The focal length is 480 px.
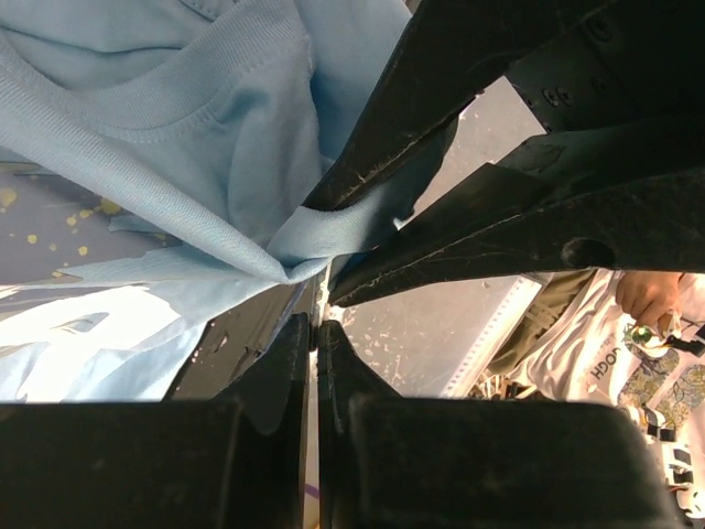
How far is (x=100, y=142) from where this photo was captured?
0.094m

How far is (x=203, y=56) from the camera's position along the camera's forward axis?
6.09 inches

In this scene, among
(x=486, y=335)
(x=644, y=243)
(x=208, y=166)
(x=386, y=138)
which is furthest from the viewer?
(x=486, y=335)

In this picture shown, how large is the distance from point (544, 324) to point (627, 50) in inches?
45.81

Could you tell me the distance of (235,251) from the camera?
0.383ft

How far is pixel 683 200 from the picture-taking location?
0.232 feet

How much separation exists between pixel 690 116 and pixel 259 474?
0.292 feet

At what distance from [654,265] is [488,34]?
0.047 m

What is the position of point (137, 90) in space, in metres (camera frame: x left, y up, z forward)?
(0.071, 0.057, 0.151)

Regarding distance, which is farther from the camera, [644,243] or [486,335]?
[486,335]

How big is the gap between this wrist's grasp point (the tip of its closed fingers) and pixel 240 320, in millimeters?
186

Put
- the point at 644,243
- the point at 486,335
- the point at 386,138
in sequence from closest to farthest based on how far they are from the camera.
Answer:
the point at 644,243 < the point at 386,138 < the point at 486,335

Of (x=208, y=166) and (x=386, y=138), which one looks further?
(x=208, y=166)

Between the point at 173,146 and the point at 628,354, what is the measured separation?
1.193 metres

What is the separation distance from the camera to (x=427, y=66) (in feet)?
0.283

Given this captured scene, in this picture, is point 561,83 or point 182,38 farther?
point 182,38

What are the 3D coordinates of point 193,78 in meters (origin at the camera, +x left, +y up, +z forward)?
(0.053, 0.062, 0.155)

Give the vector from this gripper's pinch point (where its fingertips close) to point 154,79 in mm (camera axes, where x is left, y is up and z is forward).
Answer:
(51, 80, 4)

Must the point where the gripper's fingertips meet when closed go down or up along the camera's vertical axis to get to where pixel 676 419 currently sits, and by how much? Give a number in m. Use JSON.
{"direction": "down", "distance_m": 0.300}

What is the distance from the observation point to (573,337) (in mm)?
1165

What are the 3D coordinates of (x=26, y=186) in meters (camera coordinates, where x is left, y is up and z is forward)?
(0.078, 0.019, 0.107)

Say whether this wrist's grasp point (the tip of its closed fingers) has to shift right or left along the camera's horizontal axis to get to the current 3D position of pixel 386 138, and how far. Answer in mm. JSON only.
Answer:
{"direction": "right", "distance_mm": 21}

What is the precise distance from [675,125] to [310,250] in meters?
0.082

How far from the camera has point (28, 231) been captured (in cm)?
11.0

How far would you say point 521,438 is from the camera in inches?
1.31

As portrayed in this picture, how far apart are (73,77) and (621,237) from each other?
0.162 m

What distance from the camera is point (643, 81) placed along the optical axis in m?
0.088
